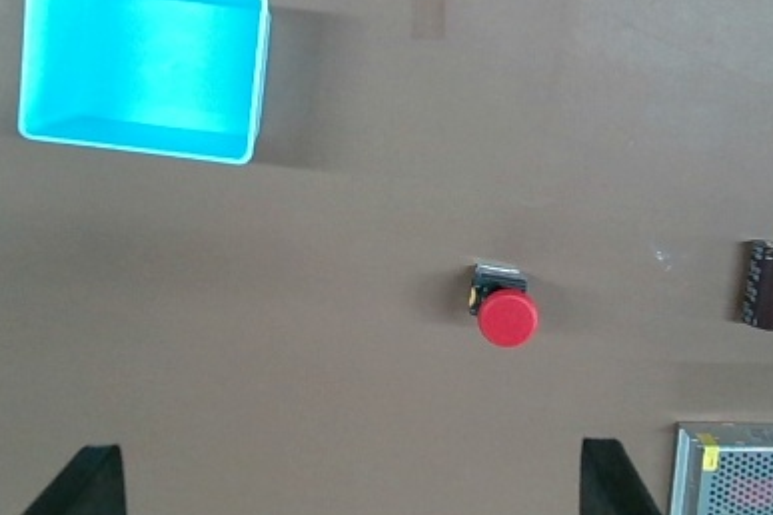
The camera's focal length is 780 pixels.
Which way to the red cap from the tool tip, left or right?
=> right
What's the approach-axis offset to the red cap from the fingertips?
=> ~33.1 cm
